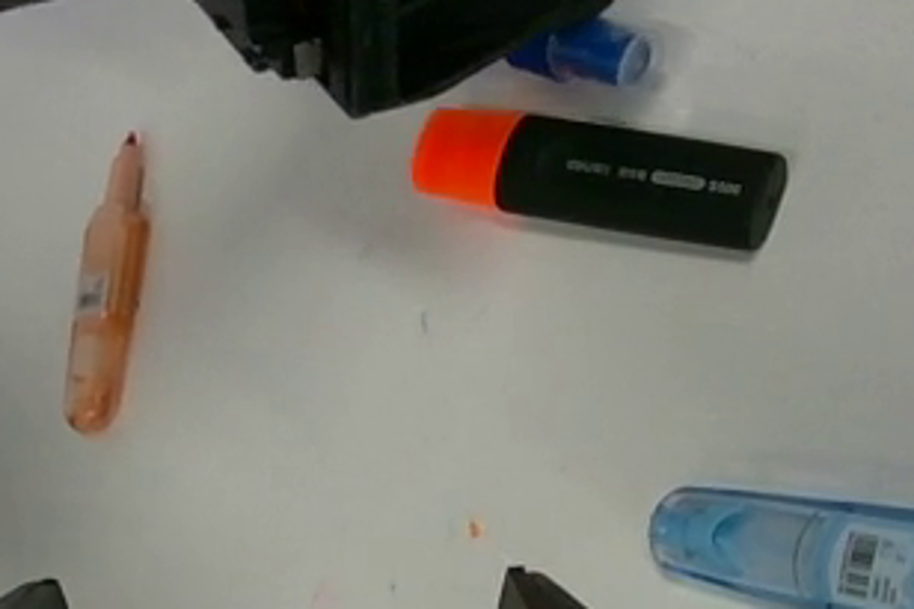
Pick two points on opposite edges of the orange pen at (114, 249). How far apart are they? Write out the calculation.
Physical size ≈ 11.5 cm
Edge pixels: (87, 433), (132, 136)
Size in the image = sqrt((132 - 87)^2 + (433 - 136)^2) = 300 px
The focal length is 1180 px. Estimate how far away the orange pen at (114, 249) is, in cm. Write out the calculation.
Depth = focal length * physical size / size in the image = 1180 * 11.5 / 300 = 45.2 cm
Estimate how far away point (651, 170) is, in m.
0.286
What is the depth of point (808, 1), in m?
0.285
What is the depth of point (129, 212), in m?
0.435
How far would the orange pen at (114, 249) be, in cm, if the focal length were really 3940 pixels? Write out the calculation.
Depth = focal length * physical size / size in the image = 3940 * 11.5 / 300 = 151.0 cm
